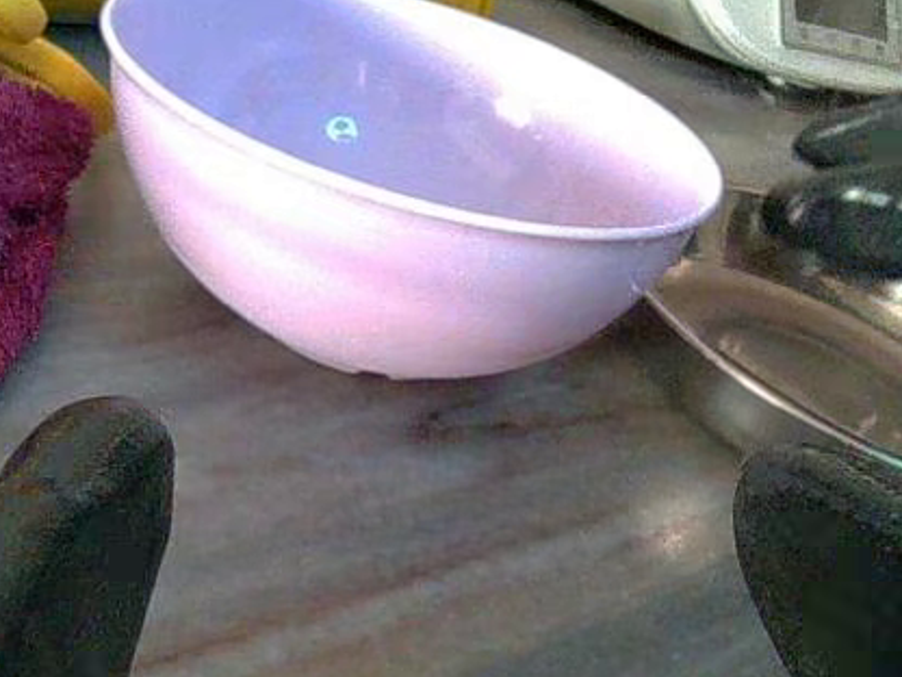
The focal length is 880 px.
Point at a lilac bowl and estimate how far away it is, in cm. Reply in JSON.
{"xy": [387, 213], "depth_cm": 14.5}
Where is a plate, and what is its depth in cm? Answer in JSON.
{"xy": [844, 356], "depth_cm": 27.5}
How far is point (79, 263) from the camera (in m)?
0.213
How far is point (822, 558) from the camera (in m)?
0.083
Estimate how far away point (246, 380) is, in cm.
19.6
